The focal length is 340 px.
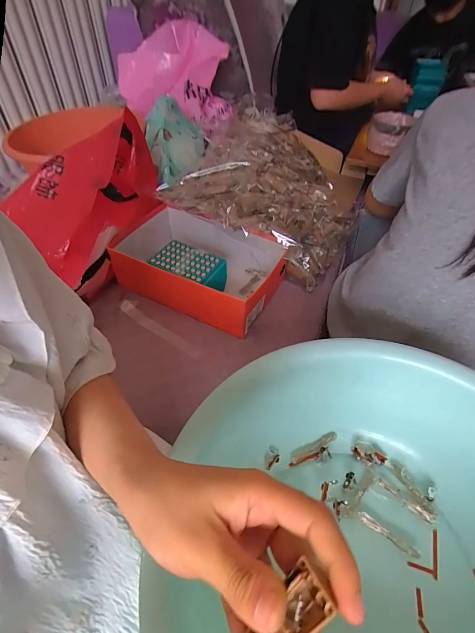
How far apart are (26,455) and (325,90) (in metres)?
1.091

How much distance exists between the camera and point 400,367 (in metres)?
0.360

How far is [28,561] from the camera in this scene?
0.761 ft

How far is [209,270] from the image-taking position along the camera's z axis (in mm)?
634

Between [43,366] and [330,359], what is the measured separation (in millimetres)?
269

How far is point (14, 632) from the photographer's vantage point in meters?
0.252

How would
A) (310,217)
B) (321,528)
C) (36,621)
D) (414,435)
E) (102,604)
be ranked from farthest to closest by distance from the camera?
1. (310,217)
2. (414,435)
3. (102,604)
4. (36,621)
5. (321,528)

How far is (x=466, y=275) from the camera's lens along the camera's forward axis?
0.450m

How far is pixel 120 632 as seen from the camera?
0.969 feet

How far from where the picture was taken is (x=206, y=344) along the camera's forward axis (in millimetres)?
603

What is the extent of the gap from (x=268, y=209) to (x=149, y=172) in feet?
0.893

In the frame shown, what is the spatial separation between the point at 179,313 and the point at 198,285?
0.103 metres

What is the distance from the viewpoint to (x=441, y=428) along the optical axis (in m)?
0.356

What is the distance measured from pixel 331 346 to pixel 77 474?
26.1 cm

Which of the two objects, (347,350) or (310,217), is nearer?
(347,350)

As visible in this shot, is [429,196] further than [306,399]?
Yes

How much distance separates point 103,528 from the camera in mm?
289

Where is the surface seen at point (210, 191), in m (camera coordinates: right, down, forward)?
(-0.054, -0.252, 0.689)

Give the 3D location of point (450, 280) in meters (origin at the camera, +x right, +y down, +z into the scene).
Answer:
(0.291, -0.050, 0.466)

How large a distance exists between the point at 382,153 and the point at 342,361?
812 mm

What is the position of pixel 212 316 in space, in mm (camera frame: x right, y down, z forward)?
(-46, 1, 617)

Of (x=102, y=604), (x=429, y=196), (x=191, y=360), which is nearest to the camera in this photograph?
(x=102, y=604)

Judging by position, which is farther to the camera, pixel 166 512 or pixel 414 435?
pixel 414 435
